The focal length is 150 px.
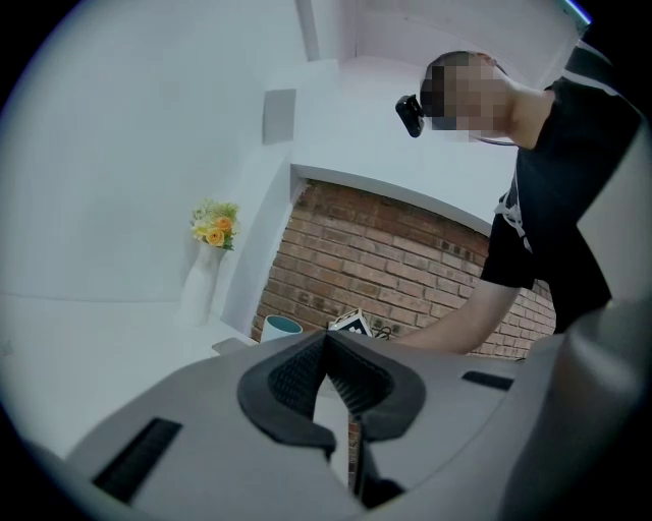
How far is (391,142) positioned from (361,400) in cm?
79.8

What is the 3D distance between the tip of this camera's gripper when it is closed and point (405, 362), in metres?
0.058

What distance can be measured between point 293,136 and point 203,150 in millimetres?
352

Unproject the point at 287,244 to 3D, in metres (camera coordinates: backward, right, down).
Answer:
(-0.672, -0.171, -0.063)

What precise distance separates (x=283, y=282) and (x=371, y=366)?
61.5 centimetres

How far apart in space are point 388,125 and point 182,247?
945mm

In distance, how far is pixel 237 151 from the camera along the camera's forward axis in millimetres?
452

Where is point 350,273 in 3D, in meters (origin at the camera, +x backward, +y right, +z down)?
(-0.623, 0.102, 0.060)

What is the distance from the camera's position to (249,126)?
443 mm

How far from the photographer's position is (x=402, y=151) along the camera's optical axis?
0.532m

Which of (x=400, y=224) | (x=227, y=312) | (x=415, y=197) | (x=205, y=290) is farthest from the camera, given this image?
(x=400, y=224)

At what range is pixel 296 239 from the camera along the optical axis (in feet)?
2.207

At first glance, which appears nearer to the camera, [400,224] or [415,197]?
[415,197]

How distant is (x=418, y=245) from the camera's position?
2.012ft

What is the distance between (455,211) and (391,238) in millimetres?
293

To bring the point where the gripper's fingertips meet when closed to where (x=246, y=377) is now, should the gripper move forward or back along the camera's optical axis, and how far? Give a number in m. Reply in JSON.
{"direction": "back", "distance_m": 0.060}

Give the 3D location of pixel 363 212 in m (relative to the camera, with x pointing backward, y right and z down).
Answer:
(-0.666, 0.167, -0.211)

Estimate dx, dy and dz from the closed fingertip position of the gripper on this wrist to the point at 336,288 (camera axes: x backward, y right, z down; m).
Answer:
(-0.507, 0.035, 0.068)

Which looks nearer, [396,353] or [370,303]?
[396,353]

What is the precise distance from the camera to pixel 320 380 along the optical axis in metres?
0.096

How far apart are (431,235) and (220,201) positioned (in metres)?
0.869

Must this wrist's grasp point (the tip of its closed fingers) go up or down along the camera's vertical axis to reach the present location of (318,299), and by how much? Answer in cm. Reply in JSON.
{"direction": "down", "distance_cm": 11.5}

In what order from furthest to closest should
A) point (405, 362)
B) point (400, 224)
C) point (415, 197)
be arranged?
1. point (400, 224)
2. point (415, 197)
3. point (405, 362)

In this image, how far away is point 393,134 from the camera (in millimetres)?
550

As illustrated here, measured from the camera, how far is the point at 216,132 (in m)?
0.337

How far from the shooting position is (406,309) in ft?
1.874

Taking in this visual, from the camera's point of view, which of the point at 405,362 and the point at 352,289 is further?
the point at 352,289
